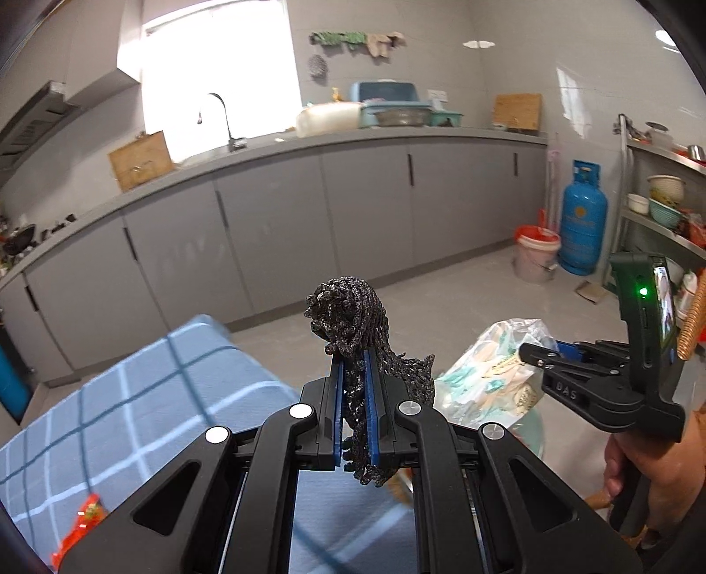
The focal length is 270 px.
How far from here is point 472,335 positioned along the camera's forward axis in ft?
3.284

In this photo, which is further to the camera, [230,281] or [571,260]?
[571,260]

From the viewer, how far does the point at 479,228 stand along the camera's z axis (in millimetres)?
1450

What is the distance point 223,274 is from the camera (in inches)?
41.60

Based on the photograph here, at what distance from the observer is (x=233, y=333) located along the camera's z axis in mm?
1211

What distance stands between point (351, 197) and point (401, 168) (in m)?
0.277

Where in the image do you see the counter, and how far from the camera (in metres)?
(294, 151), 0.944 metres

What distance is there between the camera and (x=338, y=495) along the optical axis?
0.564 ft

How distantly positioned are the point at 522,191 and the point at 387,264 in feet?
3.614

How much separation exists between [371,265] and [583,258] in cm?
126.6

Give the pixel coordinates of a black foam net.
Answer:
[360,336]

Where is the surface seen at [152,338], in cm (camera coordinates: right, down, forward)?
(-93.9, 23.1, 103.7)

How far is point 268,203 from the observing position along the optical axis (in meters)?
1.001

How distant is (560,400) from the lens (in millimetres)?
127

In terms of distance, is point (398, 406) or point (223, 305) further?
point (223, 305)

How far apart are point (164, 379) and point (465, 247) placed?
1541mm

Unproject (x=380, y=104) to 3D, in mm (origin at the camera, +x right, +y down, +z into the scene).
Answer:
(147, -904, 1107)

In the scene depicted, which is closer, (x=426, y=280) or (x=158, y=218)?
(x=158, y=218)

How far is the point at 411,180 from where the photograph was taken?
1.171 m
